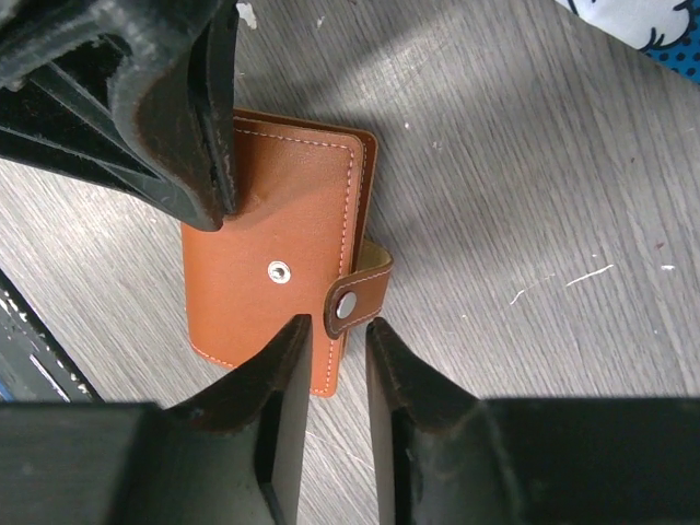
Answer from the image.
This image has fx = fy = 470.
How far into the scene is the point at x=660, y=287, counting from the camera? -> 16.8 centimetres
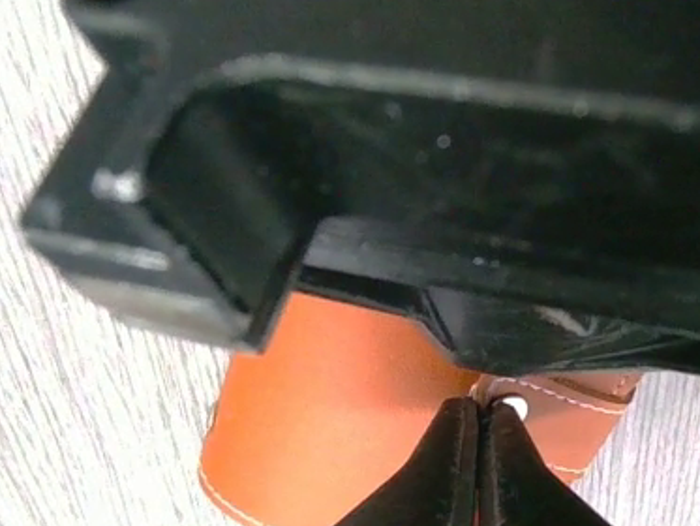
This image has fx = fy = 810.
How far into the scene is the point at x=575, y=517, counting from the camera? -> 8.1 centimetres
